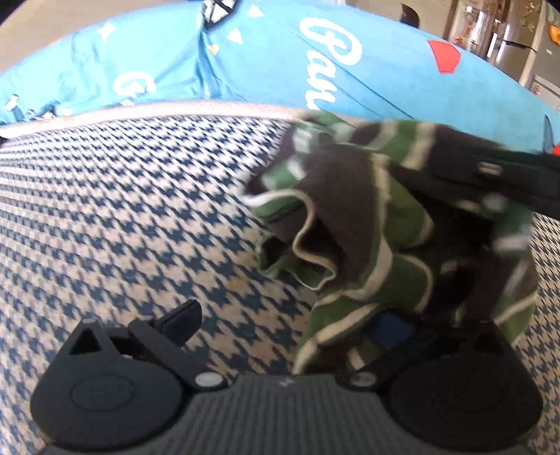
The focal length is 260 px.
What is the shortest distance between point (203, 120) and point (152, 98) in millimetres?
113

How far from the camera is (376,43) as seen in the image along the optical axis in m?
0.257

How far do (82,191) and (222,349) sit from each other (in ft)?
0.739

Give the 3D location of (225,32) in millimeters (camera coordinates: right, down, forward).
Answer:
(-81, -279, 258)

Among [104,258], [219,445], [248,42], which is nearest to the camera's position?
[219,445]

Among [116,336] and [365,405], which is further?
[116,336]

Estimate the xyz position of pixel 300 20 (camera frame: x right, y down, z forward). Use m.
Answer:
(0.019, -0.287, 0.248)

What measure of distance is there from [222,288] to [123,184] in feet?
0.516

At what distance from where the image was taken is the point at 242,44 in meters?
0.269

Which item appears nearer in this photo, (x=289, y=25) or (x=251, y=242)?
(x=251, y=242)

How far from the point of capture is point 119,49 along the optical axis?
0.848 ft

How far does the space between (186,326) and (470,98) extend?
0.449m

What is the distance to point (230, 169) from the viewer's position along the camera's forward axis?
0.243 meters

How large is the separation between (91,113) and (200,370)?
1.494 ft

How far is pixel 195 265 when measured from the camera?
0.184 meters

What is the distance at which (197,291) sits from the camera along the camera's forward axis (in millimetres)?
173

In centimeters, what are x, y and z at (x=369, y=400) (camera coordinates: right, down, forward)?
(1.9, 3.7, 5.0)

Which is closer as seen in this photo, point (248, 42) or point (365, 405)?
point (365, 405)

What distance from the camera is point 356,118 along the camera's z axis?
0.318 m

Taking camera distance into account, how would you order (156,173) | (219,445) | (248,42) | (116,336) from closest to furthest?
(219,445) → (116,336) → (156,173) → (248,42)

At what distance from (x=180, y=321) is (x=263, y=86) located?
31.1 centimetres

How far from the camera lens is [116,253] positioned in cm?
18.2

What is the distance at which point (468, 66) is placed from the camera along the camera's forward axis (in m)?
0.250
